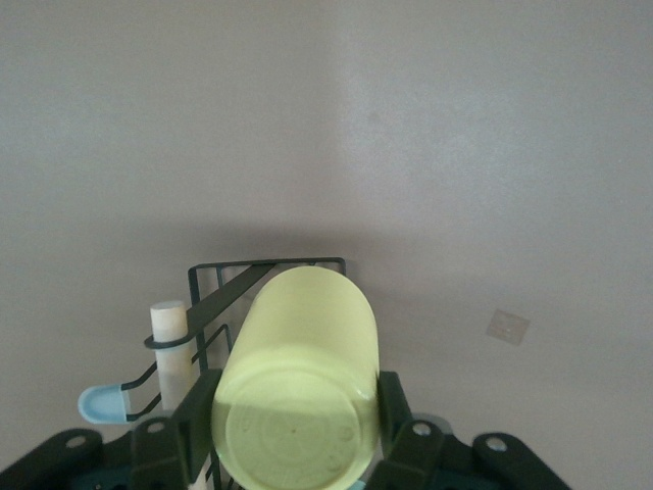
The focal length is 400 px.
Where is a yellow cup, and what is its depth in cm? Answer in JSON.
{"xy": [296, 421], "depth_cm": 12.6}
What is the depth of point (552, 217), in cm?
30.6
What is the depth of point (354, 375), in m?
0.128
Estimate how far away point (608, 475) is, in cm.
33.1
